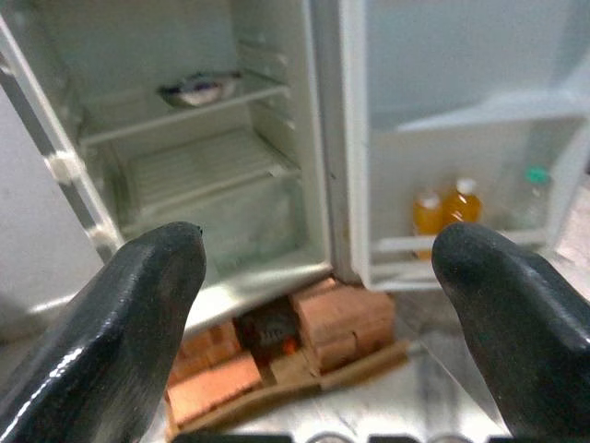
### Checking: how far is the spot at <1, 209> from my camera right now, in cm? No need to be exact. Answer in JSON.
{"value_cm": 93}

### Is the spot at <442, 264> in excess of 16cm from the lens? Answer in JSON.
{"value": false}

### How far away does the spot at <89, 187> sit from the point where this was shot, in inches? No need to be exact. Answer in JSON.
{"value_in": 23}

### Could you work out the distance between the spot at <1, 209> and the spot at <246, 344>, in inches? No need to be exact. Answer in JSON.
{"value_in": 28}

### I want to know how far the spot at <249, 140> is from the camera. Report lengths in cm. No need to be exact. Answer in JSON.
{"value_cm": 92}

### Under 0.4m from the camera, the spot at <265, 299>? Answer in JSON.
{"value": false}

